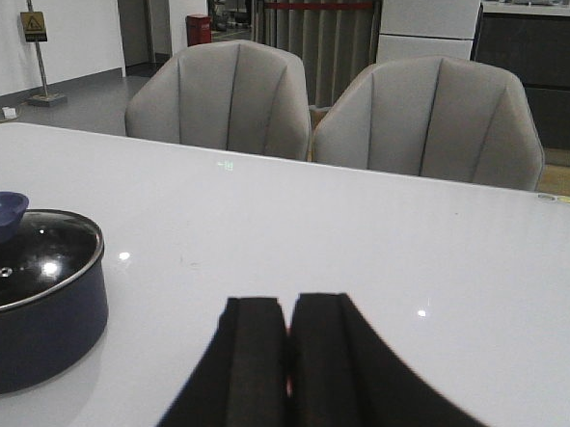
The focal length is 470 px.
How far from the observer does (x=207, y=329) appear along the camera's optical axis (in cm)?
47.2

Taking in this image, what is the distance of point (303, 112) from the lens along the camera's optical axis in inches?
43.29

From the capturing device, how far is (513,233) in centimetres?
66.9

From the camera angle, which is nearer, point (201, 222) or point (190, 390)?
point (190, 390)

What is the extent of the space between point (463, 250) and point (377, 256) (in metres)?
0.117

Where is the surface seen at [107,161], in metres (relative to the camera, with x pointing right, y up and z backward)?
(-0.330, 0.097, -0.878)

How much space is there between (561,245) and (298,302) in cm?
64.0

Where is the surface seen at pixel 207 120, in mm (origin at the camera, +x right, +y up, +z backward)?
(-204, 244, -1244)

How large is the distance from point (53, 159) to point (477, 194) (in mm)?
754

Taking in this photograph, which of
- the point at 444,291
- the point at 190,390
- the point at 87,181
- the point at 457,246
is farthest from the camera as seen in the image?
the point at 87,181

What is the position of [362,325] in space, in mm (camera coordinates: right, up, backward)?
(17, -24, -103)

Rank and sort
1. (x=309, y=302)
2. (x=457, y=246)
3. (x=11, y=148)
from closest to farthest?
(x=309, y=302)
(x=457, y=246)
(x=11, y=148)

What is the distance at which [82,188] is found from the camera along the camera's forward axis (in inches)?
30.26

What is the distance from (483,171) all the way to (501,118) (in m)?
0.114

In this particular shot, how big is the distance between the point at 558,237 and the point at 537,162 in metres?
0.307

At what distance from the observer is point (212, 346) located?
9.6 centimetres

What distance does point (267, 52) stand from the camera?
119.9cm

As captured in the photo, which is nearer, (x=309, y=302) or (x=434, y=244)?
(x=309, y=302)

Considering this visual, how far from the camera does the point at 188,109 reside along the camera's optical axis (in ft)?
4.050

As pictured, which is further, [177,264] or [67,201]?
[67,201]

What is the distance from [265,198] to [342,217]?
13.1cm

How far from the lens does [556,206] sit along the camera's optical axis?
2.452 ft

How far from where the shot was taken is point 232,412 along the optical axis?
0.253ft
